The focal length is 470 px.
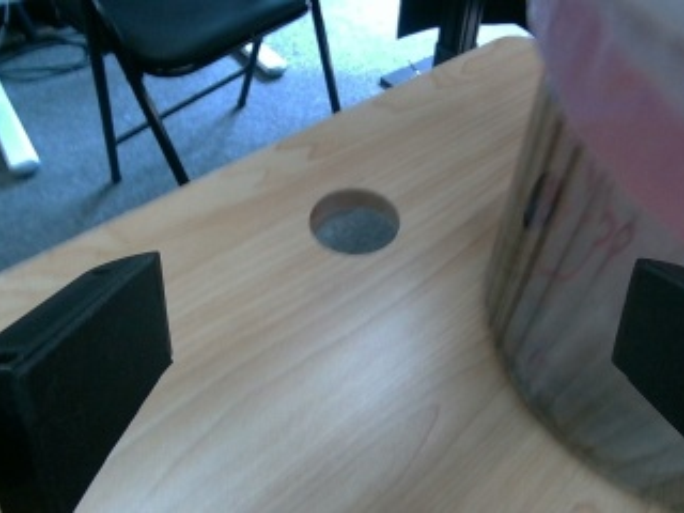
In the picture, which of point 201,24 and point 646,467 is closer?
point 646,467

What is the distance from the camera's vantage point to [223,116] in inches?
51.73

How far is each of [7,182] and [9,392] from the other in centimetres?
138.1

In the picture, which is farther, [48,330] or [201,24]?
[201,24]

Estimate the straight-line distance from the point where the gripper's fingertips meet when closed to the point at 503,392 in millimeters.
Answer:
112

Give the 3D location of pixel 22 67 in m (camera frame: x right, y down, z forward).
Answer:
(-1.024, -0.606, 1.491)

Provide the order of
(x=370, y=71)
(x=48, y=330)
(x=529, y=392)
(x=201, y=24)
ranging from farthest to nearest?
(x=370, y=71)
(x=201, y=24)
(x=529, y=392)
(x=48, y=330)

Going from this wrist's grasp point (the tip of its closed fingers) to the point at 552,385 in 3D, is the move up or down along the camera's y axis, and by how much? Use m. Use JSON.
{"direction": "down", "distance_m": 0.043}

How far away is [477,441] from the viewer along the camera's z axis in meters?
0.184

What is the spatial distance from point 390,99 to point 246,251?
16.1cm

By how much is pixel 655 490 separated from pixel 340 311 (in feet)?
0.463

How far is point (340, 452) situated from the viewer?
182 mm

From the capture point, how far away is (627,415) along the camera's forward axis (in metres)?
0.159

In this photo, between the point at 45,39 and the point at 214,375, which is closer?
the point at 214,375

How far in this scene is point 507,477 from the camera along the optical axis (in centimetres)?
17.5

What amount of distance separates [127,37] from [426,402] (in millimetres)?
768

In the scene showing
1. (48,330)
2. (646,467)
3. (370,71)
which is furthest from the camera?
(370,71)

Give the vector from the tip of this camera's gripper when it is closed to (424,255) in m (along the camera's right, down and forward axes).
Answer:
(0.032, -0.008, 0.129)

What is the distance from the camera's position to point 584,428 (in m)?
0.176

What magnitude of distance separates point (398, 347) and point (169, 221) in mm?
145

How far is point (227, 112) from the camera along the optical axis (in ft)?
4.357

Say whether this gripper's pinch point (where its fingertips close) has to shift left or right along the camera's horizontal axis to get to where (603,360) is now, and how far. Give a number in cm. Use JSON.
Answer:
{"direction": "right", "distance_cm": 7.7}

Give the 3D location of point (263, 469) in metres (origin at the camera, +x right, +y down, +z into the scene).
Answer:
(-0.030, 0.082, 0.178)

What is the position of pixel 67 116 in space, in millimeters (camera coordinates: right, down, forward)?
(-786, -401, 1332)

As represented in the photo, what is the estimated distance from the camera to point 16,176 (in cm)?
117.7

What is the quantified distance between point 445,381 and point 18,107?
1601mm

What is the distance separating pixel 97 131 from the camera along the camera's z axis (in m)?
1.283
